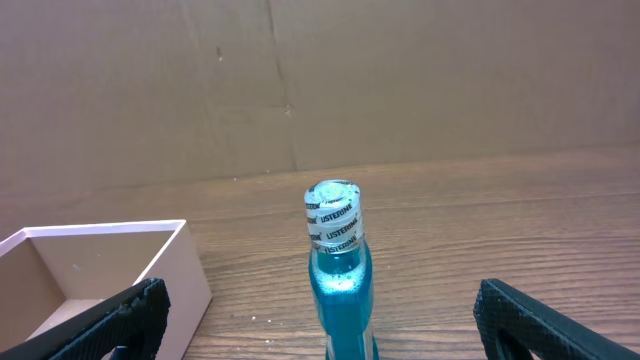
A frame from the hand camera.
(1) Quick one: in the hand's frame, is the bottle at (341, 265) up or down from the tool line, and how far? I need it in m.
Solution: 0.044 down
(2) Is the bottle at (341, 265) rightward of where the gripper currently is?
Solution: Yes.
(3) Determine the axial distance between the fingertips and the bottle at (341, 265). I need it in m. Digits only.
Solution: 0.068
